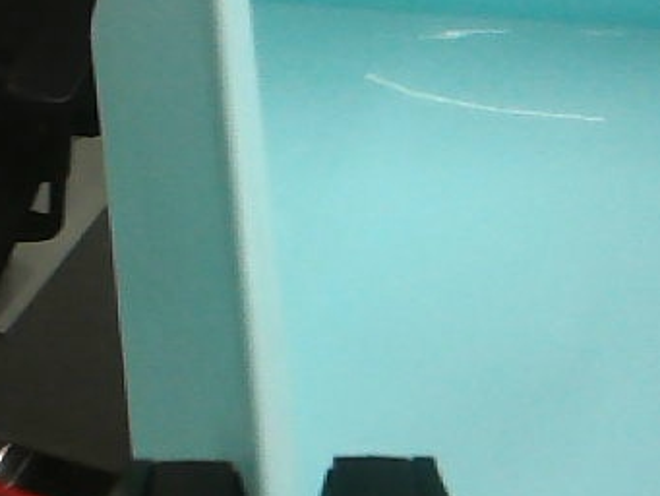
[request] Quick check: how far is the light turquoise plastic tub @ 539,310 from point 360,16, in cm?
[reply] 9.0 cm.
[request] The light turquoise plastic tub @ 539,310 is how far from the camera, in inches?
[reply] 9.4 in.
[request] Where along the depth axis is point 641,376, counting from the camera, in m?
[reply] 0.241 m.
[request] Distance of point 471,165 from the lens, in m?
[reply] 0.249 m.
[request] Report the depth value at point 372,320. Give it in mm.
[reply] 234 mm.
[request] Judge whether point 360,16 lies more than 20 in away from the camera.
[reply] No.
